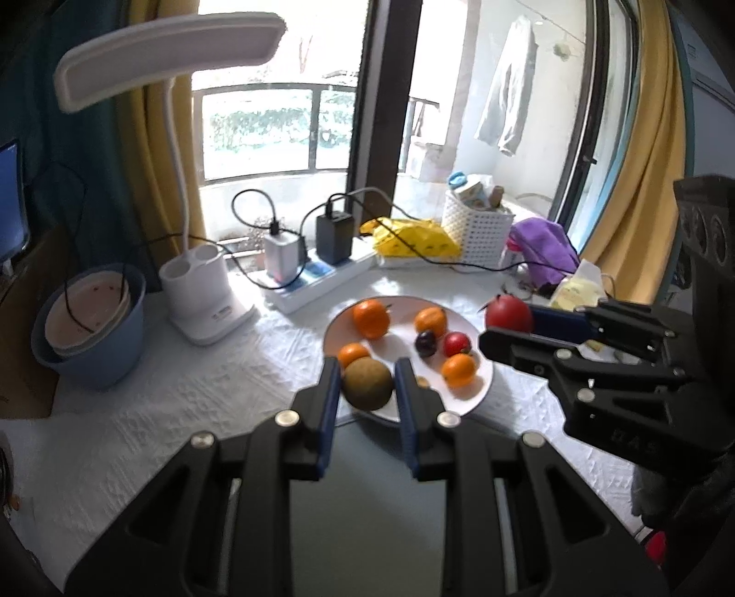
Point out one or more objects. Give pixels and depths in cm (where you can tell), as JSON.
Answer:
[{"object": "yellow bag", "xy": [413, 238], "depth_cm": 41.3}, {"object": "white plate", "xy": [477, 391], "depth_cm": 25.0}, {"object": "small red fruit", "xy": [457, 344], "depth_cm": 28.6}, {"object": "brown round fruit", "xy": [368, 383], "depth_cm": 11.3}, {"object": "blue bowl", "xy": [87, 349]}, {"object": "purple cloth", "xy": [546, 248], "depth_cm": 44.4}]

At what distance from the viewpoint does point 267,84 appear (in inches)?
13.38

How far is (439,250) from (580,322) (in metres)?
0.32

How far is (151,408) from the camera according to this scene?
0.20m

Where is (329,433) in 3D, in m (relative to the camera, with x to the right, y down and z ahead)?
(-0.011, 0.043, 0.080)

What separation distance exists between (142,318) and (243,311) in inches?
5.01

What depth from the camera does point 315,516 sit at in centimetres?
16.2

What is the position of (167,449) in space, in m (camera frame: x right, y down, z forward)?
(-0.175, 0.136, 0.176)

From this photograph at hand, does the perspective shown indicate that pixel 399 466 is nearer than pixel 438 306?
Yes

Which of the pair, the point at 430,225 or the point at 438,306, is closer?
the point at 438,306

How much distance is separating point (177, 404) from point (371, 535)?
0.21 metres

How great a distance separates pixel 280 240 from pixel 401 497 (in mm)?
297

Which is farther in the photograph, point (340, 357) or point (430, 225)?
point (430, 225)

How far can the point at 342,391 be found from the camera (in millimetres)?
119

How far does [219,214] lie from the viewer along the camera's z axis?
0.44 m

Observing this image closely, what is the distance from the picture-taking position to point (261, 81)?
333 millimetres

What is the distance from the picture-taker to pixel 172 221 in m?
0.28

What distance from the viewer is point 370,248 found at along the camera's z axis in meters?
0.44
